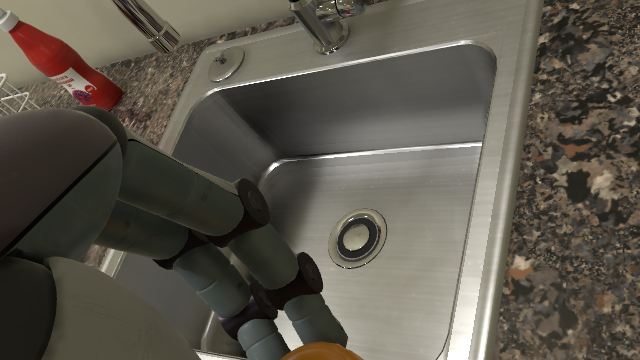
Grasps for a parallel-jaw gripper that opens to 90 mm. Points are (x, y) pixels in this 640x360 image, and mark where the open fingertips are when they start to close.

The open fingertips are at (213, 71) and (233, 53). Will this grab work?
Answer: Yes

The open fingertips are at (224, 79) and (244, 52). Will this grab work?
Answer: No

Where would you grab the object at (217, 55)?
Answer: [[211, 74], [232, 48]]

